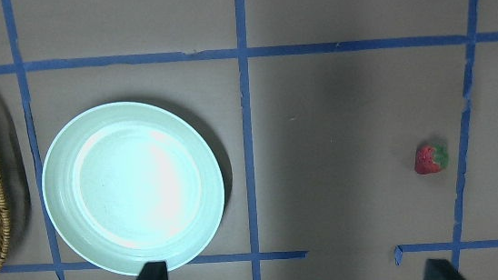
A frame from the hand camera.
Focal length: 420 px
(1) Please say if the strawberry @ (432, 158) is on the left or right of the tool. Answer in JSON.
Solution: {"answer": "right"}
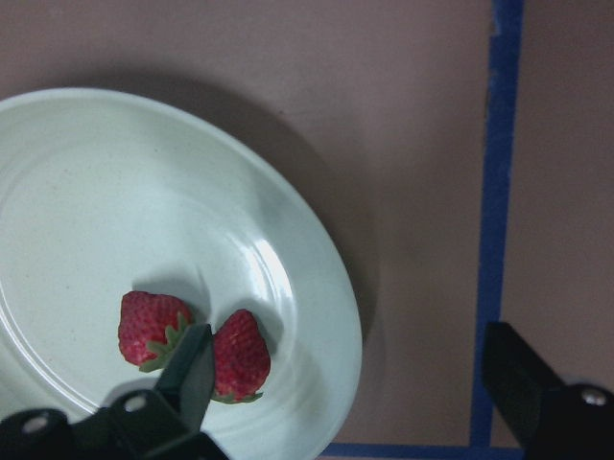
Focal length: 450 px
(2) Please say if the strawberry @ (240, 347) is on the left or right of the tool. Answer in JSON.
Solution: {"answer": "left"}
